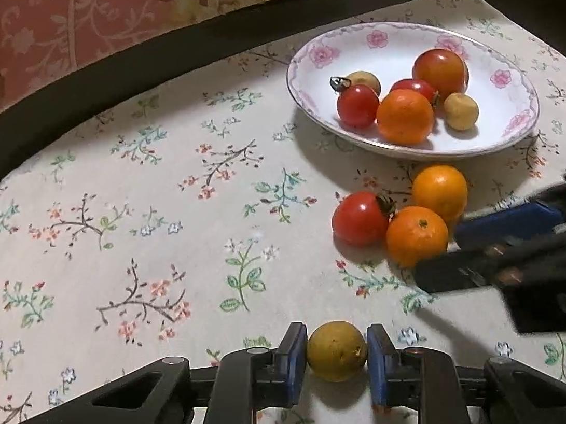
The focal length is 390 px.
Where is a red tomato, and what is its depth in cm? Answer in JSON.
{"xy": [359, 219], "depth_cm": 18.9}
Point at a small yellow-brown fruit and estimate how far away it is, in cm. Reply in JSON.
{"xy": [337, 351], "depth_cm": 14.4}
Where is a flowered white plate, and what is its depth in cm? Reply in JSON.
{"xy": [392, 44], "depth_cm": 30.8}
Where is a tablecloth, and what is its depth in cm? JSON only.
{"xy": [132, 203], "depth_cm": 22.4}
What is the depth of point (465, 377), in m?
0.098
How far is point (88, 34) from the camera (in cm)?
23.1
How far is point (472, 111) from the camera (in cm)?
24.1
